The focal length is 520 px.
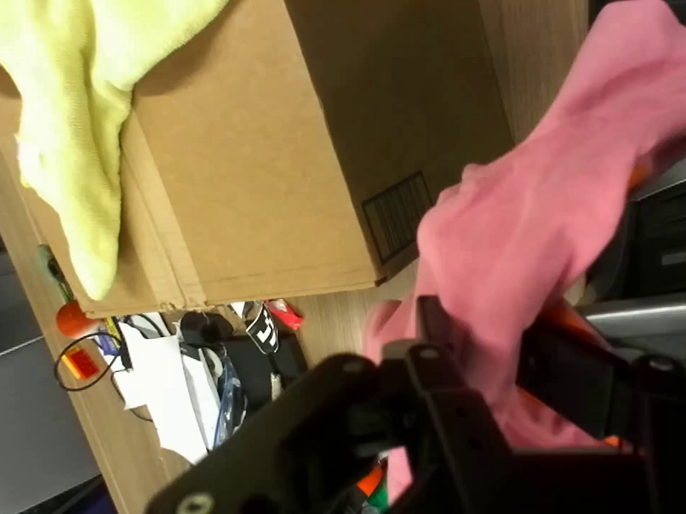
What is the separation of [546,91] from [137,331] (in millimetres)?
843

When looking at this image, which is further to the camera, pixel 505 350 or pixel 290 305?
pixel 290 305

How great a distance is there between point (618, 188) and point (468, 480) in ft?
0.308

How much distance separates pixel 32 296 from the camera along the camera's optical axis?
4.147ft

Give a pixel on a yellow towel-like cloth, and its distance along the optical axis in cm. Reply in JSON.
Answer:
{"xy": [83, 128], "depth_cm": 35.2}

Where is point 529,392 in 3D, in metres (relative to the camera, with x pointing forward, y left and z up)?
(0.153, -0.056, -0.041)

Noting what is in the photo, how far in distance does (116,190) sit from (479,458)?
0.370m

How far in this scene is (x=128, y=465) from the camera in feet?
4.398

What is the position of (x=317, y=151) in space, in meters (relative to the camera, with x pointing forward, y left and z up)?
(0.281, 0.013, 0.056)

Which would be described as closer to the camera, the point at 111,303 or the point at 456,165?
the point at 456,165

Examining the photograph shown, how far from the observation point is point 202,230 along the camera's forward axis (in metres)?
0.362

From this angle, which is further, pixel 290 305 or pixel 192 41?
pixel 290 305

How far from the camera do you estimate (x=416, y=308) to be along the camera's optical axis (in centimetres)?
15.8

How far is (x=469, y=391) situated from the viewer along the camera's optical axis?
0.102 m

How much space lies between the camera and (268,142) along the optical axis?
29.9 cm

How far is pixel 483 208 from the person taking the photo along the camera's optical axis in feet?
0.501

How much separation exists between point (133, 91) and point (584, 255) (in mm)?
307

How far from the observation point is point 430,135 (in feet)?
1.163
